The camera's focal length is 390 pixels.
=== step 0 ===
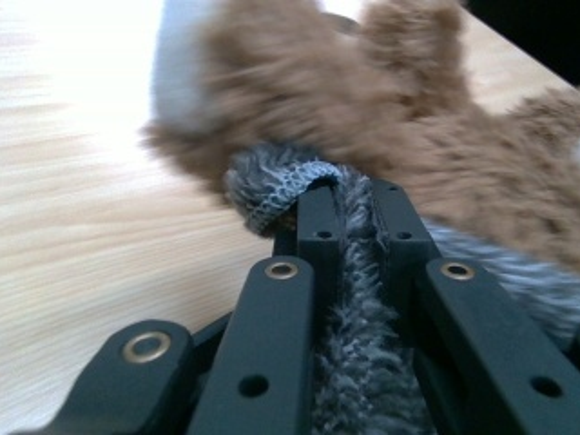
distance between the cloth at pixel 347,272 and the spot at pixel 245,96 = 6cm
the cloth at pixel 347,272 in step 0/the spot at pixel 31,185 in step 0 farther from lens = the spot at pixel 31,185 in step 0
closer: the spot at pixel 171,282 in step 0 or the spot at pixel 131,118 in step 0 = the spot at pixel 171,282 in step 0
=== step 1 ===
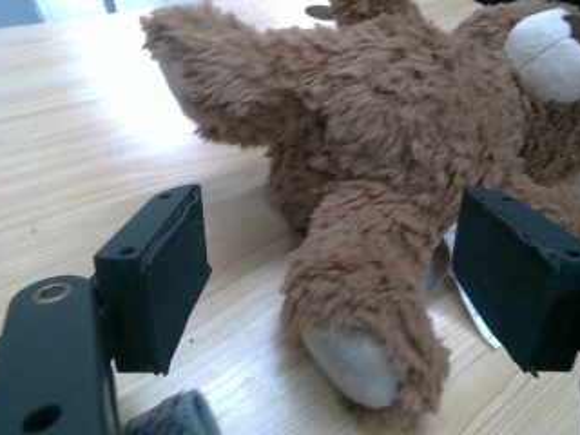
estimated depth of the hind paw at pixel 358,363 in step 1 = 16cm
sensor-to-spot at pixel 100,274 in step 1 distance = 7cm
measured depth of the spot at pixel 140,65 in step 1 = 38cm
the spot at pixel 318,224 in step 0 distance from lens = 9cm
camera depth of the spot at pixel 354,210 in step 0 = 11cm
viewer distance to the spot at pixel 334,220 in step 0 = 9cm
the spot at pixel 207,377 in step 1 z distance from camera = 19cm
